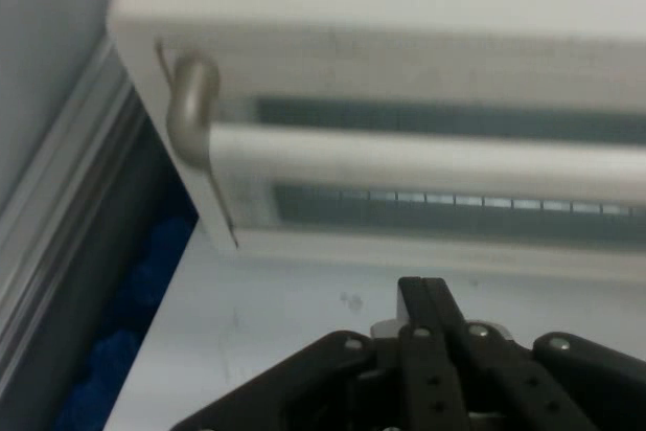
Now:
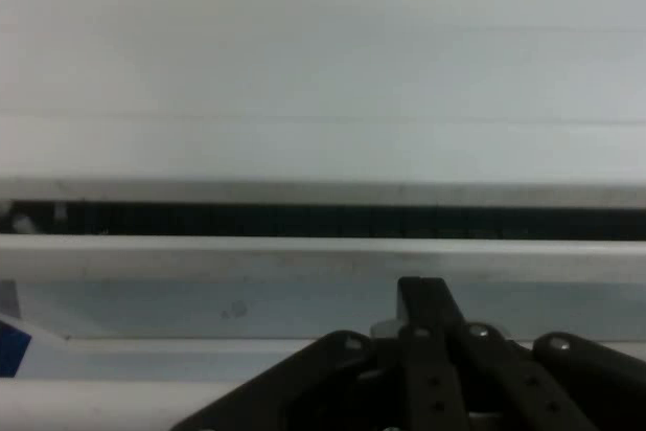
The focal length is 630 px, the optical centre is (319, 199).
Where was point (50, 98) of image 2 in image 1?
out of view
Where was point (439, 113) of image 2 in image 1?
out of view
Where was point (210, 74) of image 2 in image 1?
out of view
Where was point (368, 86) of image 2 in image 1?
out of view
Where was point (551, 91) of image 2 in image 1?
out of view
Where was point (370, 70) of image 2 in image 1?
out of view
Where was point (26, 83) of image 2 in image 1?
out of view
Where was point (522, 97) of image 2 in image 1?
out of view
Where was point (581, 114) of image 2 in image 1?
out of view
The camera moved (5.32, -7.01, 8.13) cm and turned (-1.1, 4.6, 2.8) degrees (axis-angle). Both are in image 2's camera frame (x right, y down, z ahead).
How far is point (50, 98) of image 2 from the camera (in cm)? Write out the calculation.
Match in image 1: out of view, so can't triangulate
Depth by eye ≈ 19.0 cm
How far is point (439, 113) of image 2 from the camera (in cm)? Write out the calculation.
Match in image 1: out of view, so can't triangulate
Depth by eye ≈ 19.3 cm
